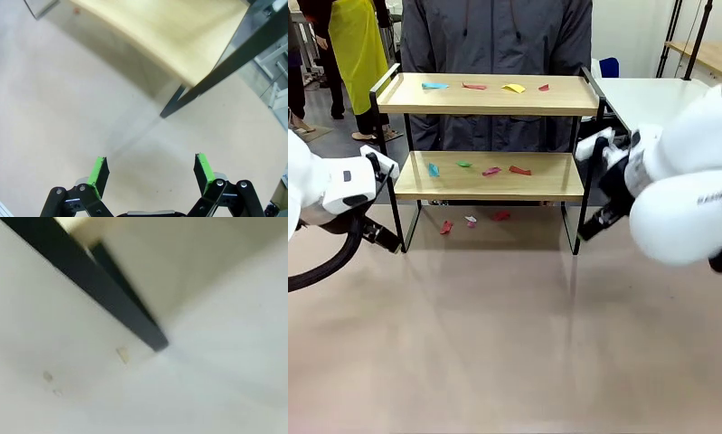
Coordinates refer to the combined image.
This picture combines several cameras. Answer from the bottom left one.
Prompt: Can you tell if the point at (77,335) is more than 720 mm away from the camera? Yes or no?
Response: No.

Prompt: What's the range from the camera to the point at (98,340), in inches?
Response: 11.3 in.

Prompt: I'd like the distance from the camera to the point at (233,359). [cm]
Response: 26.0 cm.

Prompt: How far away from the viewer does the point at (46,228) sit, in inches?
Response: 4.5 in.

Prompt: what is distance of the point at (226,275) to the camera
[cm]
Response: 27.5 cm.

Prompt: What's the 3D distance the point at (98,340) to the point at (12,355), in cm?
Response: 7.4 cm.

